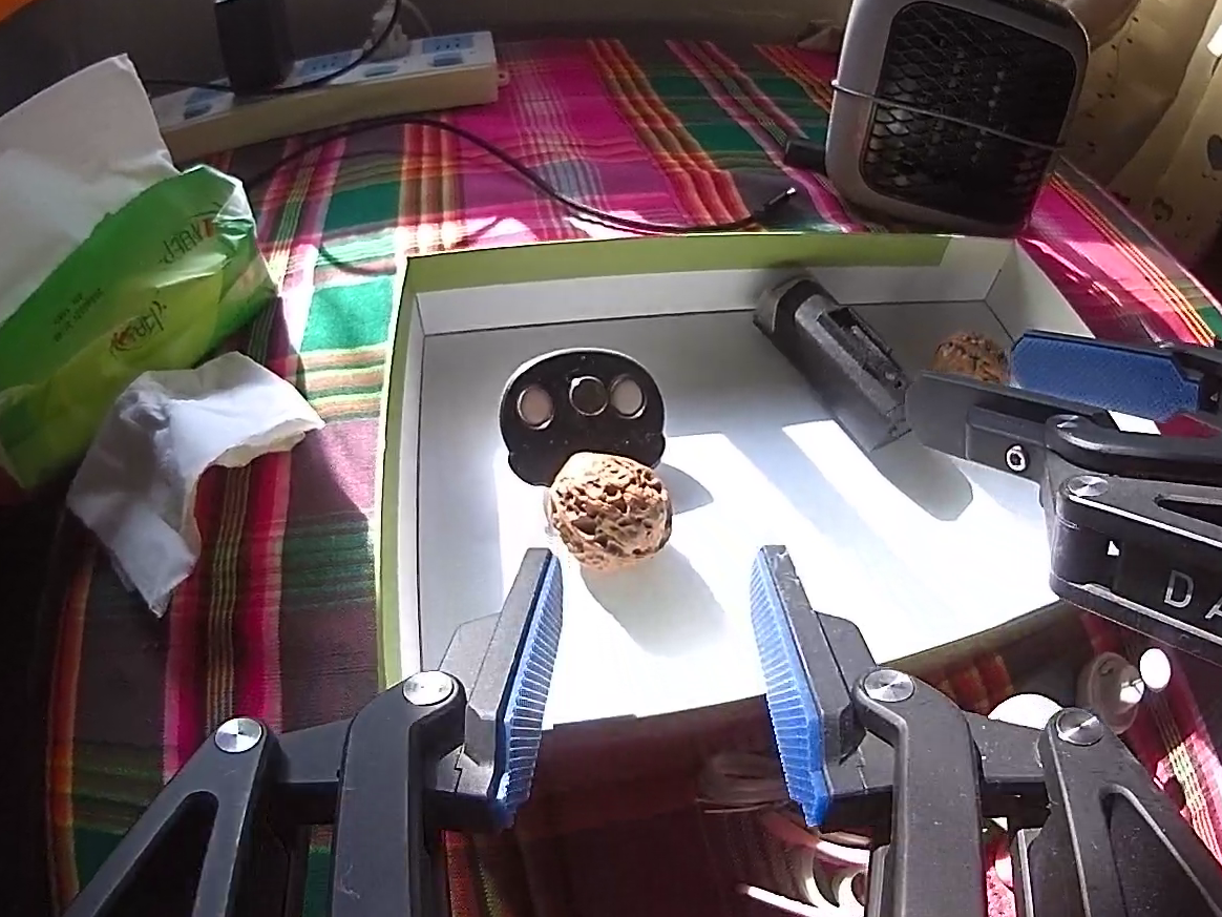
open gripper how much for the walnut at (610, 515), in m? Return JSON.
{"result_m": 0.032}
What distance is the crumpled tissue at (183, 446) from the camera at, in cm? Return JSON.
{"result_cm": 14.6}
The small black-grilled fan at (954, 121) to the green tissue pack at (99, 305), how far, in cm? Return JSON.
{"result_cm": 35.4}
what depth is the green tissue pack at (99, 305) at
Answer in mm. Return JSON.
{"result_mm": 165}
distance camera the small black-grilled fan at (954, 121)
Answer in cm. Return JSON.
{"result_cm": 24.9}
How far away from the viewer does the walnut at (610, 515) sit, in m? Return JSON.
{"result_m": 0.149}
